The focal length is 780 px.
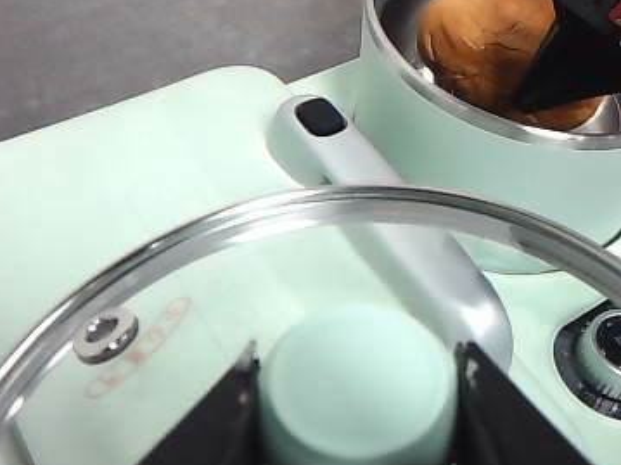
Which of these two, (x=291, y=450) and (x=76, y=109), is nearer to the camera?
(x=291, y=450)

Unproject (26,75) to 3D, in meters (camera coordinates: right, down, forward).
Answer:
(-0.176, -0.098, 0.498)

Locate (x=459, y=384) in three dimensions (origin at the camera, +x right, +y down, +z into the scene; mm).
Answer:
(20, 21, 107)

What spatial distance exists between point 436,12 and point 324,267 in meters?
0.138

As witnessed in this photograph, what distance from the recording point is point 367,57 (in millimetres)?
345

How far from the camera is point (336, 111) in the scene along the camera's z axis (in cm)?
32.1

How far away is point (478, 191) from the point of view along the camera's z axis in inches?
13.02

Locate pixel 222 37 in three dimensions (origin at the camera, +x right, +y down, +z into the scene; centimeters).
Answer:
(-5.9, -13.2, 52.7)

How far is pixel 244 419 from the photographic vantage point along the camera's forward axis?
99 mm

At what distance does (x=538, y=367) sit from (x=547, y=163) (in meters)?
0.086

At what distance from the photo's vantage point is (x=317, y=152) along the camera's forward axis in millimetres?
310

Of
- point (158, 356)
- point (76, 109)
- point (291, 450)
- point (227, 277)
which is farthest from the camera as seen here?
point (76, 109)

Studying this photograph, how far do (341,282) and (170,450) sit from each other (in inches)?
8.84

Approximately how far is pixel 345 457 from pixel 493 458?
2.4 centimetres

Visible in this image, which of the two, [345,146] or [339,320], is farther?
[345,146]

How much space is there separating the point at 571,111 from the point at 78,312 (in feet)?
0.857

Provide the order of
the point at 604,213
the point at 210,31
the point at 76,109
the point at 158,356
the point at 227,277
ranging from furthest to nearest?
1. the point at 210,31
2. the point at 76,109
3. the point at 604,213
4. the point at 227,277
5. the point at 158,356

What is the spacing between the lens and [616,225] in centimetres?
35.8

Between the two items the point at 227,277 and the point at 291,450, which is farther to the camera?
the point at 227,277

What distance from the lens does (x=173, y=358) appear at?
0.293 meters

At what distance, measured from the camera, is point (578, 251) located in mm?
182

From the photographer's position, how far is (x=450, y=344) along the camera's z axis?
0.271 metres

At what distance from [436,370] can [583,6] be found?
239 mm
